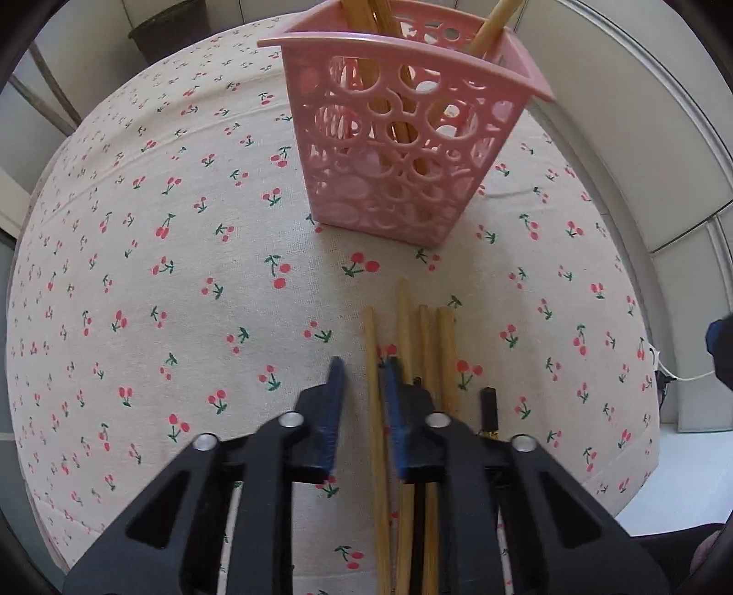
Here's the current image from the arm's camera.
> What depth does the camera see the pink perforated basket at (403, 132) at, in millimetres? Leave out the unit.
78
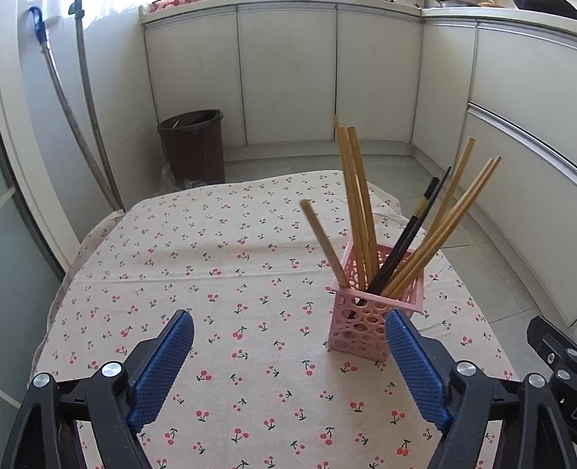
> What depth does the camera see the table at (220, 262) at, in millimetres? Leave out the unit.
389
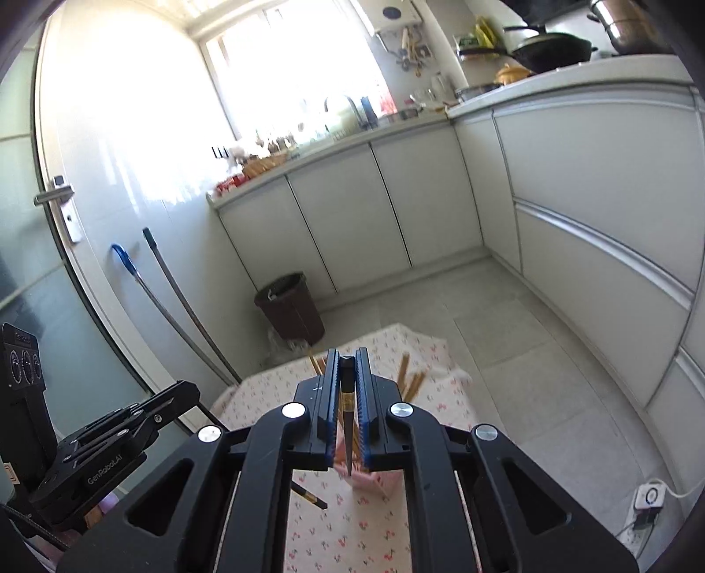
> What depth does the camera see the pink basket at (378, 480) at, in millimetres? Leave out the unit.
297
